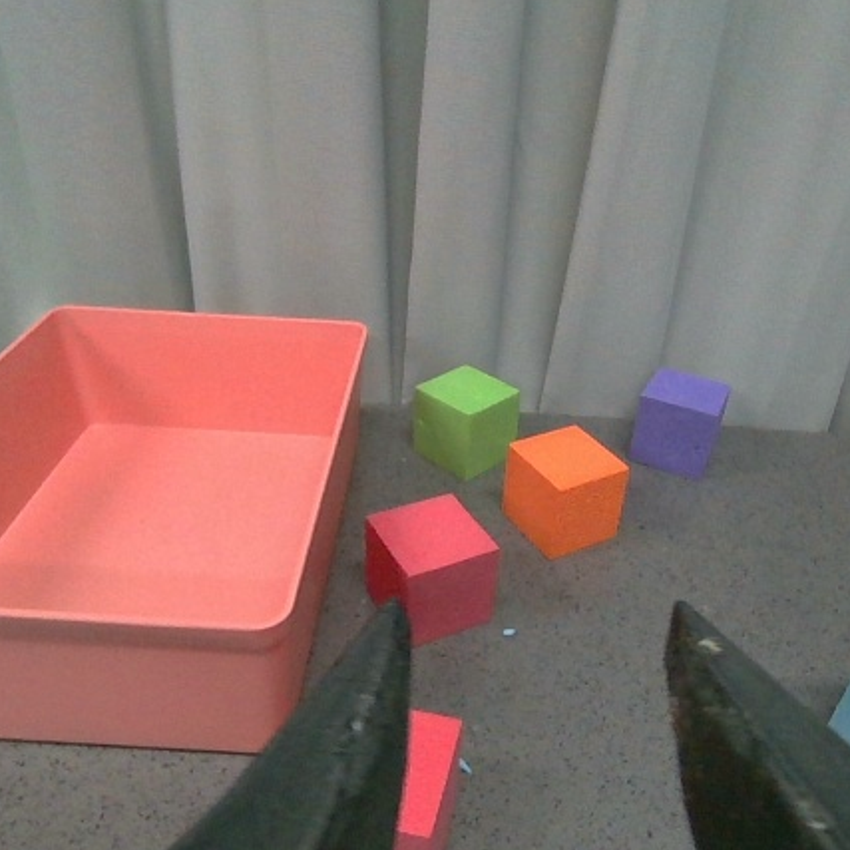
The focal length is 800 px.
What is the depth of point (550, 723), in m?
0.433
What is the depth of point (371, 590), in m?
0.509
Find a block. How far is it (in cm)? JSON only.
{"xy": [564, 480], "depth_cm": 52.6}
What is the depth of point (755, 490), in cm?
64.3
